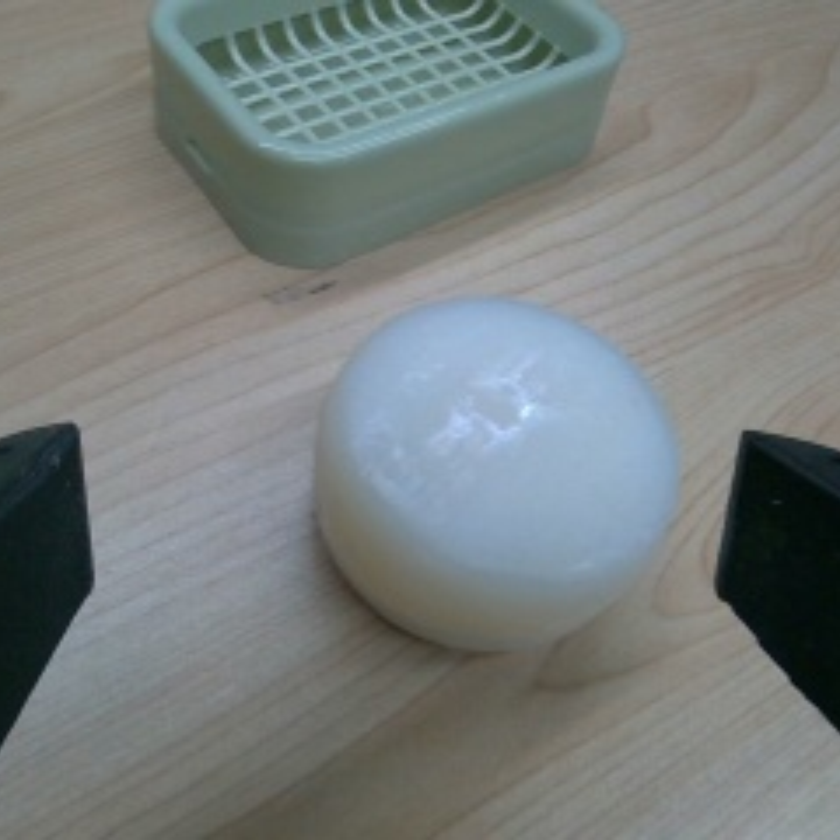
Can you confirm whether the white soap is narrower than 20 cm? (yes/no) yes
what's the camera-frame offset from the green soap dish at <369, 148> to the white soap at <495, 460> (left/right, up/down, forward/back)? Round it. 2 cm right, 7 cm down, 5 cm back
